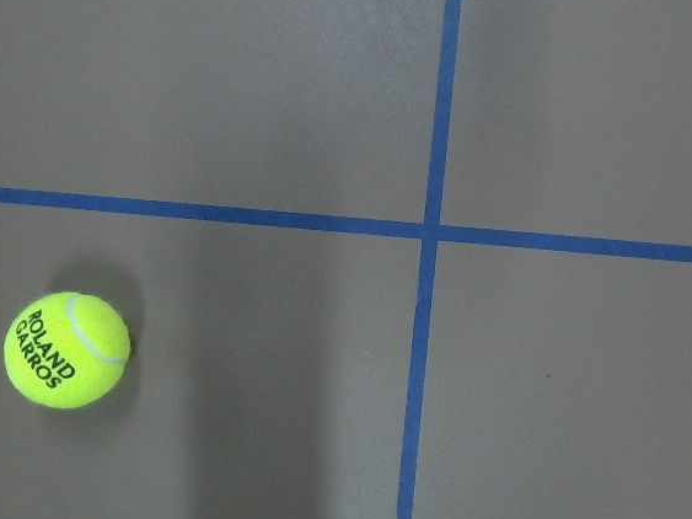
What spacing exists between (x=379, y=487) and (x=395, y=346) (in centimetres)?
9.2

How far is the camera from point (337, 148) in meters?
0.368

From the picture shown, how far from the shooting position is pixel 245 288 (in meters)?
0.371

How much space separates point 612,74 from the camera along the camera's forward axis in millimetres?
360

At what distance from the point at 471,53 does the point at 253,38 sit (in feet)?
0.465

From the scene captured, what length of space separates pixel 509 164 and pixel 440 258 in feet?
0.244

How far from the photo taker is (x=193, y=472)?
372mm

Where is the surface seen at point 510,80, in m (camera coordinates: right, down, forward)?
(0.105, -0.114, 0.363)

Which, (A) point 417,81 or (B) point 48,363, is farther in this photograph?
(A) point 417,81

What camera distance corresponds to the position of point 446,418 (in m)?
0.364

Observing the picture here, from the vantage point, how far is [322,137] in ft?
1.211

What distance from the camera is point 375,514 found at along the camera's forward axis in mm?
366

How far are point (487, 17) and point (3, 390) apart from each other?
1.326ft

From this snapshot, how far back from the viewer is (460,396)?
36.4 cm

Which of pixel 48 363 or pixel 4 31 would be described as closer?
pixel 48 363

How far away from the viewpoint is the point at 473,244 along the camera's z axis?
364 millimetres

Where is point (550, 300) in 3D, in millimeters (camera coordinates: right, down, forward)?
(129, 26, 362)

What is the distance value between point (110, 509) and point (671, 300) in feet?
1.273

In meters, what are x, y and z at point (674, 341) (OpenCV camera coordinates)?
(0.205, 0.051, 0.358)

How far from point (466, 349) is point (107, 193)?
0.257 metres
